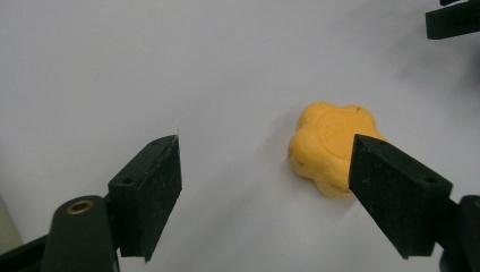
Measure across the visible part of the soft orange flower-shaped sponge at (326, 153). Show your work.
Real size ≈ 5.9 cm
Opposite edges: (310, 179), (357, 106)
Size in the image = √((357 − 310)² + (179 − 106)²) = 87 px
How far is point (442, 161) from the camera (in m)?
0.185
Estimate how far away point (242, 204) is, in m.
0.161
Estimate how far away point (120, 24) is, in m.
0.260
